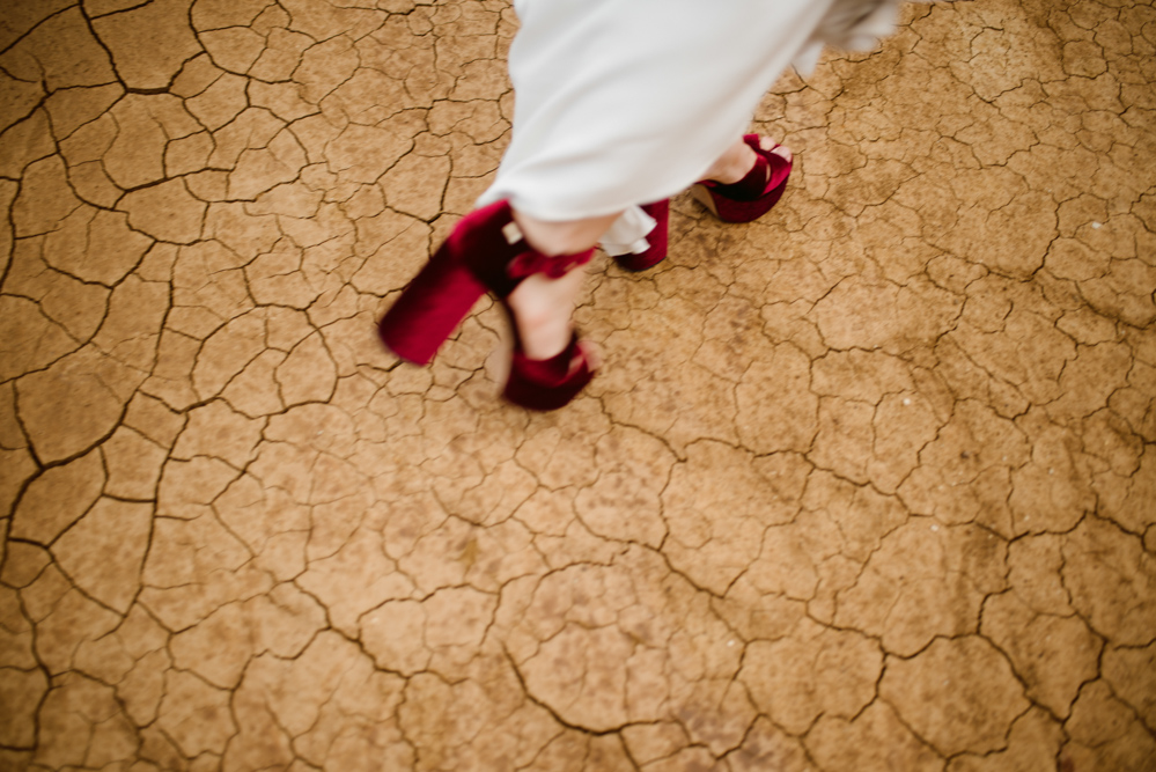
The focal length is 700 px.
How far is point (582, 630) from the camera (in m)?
0.816
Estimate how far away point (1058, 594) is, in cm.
85.3
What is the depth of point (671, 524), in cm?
85.9
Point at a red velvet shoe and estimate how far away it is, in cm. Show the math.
Location: (465, 285)
Edge pixels: (433, 257), (581, 389)
Span in pixels = √((581 - 433)² + (389 - 257)²) = 198 px
True span ≈ 20.0 cm
Depth = focal length × true span / span in pixels = 700 × 20.0 / 198 = 70.7 cm
